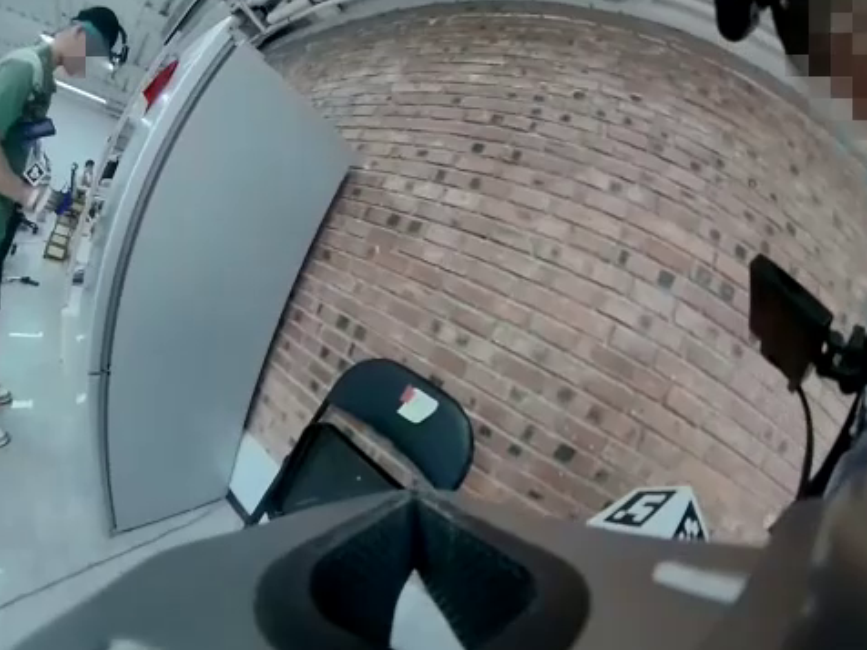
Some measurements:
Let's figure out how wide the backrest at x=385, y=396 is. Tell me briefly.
Probably around 17.9cm.
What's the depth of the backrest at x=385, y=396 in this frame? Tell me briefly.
Approximately 70.7cm.
